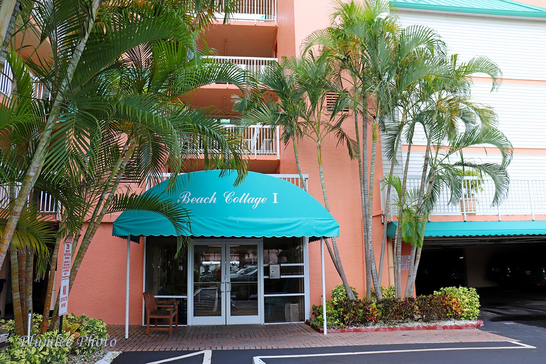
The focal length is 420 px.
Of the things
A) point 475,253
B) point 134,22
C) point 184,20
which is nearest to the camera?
point 134,22

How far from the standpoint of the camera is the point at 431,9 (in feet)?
46.6

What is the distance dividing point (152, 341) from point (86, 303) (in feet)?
10.5

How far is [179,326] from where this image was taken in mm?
11086

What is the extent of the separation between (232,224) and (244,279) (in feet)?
8.99

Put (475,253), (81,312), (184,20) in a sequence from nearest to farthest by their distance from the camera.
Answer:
(184,20), (81,312), (475,253)

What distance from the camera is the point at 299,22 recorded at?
1312cm

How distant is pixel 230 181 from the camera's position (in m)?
10.0

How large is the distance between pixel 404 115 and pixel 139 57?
704 centimetres

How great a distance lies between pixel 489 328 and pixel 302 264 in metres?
5.13

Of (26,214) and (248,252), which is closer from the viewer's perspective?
(26,214)

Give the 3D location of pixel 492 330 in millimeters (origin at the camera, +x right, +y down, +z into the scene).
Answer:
(5615, 3783, 10664)

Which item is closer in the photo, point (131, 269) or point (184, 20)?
point (184, 20)

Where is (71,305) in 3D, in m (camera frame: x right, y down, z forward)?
(-5.43, 3.32, 11.25)

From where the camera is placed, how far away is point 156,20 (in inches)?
224

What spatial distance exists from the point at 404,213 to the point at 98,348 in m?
7.70

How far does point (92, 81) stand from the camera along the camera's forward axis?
5910mm

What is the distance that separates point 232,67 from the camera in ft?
24.6

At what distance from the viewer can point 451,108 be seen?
35.3 feet

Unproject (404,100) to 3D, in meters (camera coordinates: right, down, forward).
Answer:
(3.47, -2.16, 11.02)

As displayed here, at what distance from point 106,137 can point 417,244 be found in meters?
7.99

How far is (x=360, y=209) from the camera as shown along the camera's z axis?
486 inches

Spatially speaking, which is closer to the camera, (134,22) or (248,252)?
(134,22)
